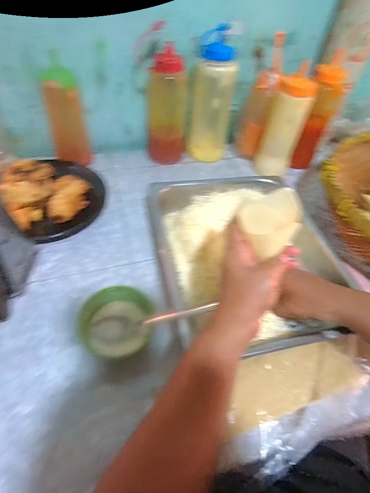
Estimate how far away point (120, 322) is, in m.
0.34
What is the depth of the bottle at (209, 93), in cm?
60.4
